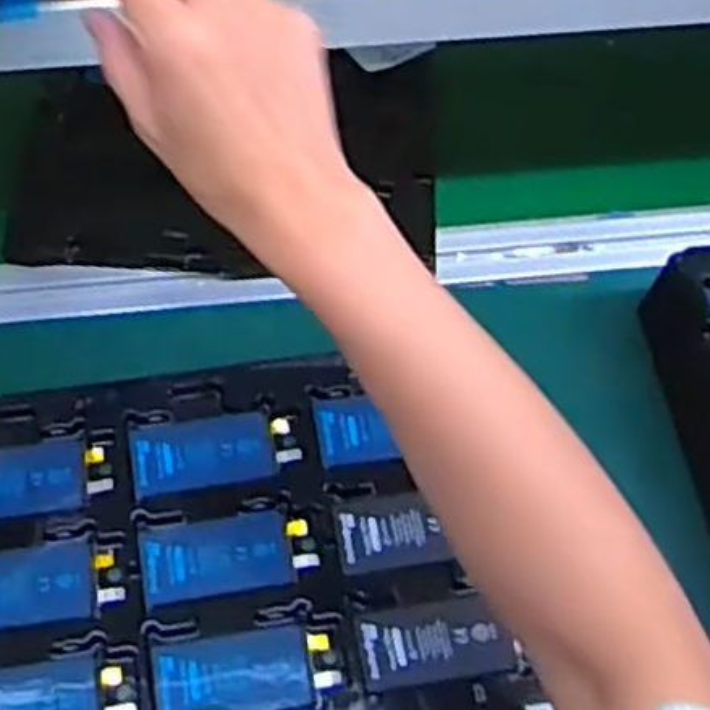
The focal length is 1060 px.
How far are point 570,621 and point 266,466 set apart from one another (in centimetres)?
24.3

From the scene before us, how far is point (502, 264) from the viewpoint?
693mm

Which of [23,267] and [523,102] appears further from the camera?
[523,102]

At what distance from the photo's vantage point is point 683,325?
625 millimetres

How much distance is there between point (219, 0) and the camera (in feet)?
1.29

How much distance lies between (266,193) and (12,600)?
285 millimetres

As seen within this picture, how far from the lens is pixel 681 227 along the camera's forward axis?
2.363 ft

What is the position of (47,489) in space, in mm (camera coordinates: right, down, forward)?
(-172, 75, 584)

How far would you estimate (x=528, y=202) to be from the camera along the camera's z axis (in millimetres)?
776

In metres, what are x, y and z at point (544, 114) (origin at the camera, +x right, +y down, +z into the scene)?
(0.137, -0.176, 0.772)

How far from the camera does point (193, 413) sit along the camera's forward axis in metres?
0.61

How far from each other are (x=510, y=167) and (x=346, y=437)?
0.886 ft

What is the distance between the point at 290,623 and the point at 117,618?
0.09 metres

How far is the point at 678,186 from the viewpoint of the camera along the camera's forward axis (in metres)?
0.77

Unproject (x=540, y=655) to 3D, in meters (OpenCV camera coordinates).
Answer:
(0.070, 0.114, 0.411)

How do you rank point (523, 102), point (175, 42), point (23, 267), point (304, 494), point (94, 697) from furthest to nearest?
point (523, 102), point (23, 267), point (304, 494), point (94, 697), point (175, 42)

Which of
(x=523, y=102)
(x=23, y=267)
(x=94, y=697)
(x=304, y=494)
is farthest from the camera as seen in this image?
(x=523, y=102)

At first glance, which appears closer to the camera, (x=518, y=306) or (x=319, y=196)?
(x=319, y=196)

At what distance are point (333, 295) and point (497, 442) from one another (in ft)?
0.28

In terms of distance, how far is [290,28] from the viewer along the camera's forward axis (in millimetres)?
410

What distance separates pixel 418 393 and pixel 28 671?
271 millimetres

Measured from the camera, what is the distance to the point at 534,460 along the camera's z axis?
0.41 m

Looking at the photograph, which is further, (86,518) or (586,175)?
(586,175)
